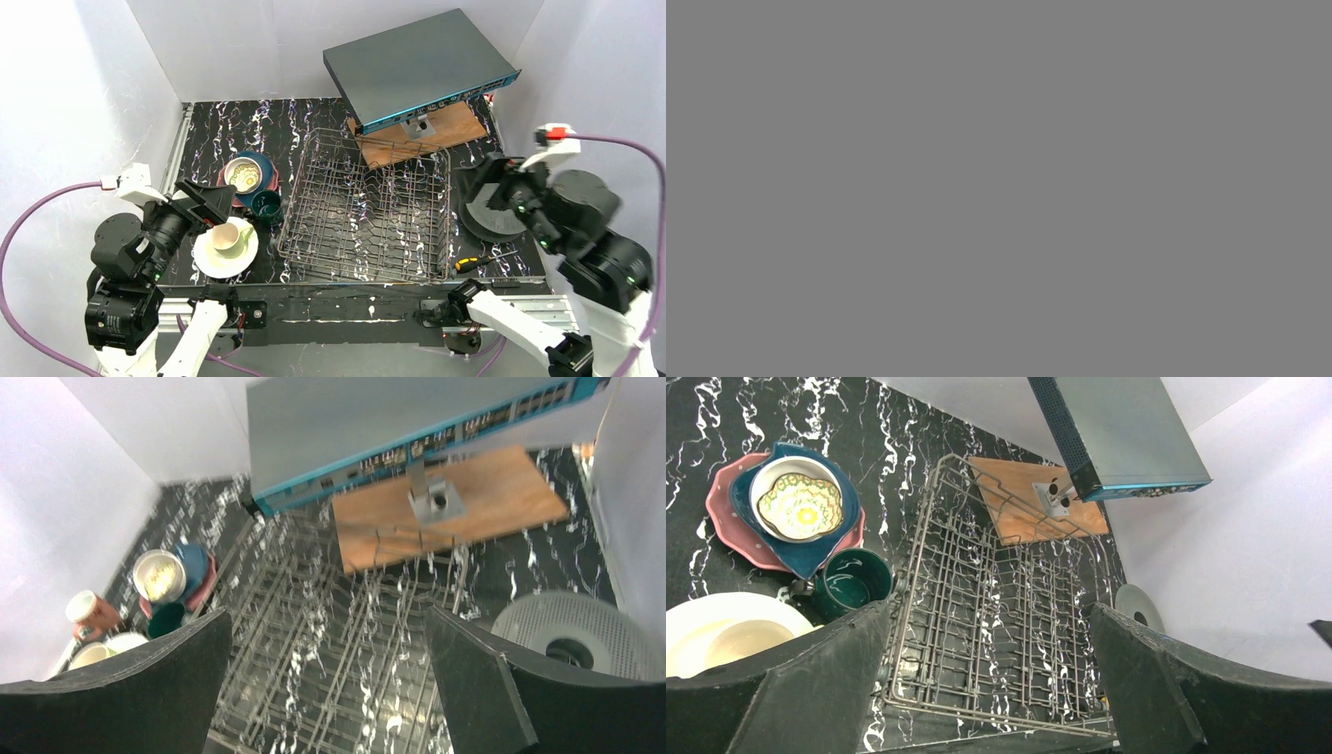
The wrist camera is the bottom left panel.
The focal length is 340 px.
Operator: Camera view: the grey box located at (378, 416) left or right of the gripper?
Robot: Right
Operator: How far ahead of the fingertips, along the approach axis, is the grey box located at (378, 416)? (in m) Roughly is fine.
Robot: 0.36m
